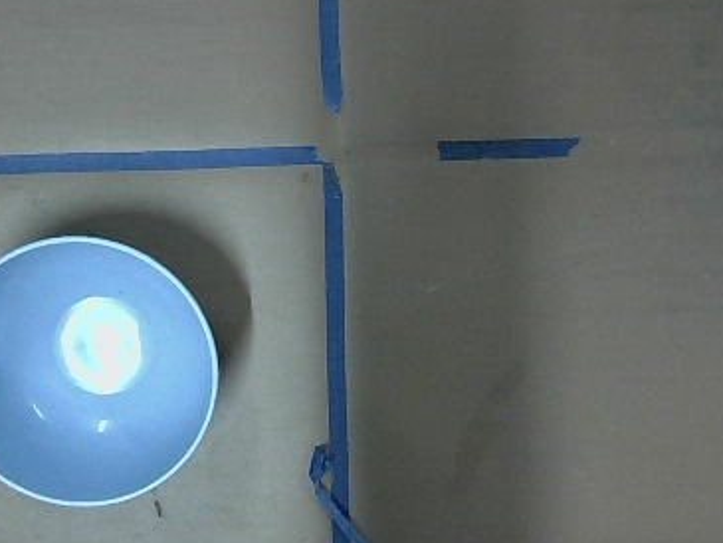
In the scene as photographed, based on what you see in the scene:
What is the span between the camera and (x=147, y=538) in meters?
0.517

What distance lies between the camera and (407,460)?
51.6 centimetres

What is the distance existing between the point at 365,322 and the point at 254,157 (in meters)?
0.107

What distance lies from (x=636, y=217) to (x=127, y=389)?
28.8 cm

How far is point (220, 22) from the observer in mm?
465

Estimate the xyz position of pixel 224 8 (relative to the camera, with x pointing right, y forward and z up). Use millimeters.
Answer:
(-70, 464, 135)

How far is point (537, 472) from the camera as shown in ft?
1.711

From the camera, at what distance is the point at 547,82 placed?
481mm

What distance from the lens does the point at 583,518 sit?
0.528m

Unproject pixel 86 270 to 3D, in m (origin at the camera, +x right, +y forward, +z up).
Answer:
(-0.142, 0.466, 0.000)

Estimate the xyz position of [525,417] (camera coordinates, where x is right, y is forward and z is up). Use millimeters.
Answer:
(90, 515, -80)

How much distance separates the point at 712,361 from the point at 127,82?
34.8 cm

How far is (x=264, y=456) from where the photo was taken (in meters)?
0.512

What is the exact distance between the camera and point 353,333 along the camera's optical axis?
0.501 meters

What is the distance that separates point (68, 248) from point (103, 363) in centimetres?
7.4

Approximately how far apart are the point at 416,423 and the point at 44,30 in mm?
289

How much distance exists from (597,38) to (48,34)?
284mm

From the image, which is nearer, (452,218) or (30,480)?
(30,480)

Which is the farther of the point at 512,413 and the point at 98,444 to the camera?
the point at 512,413

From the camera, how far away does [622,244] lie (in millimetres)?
500
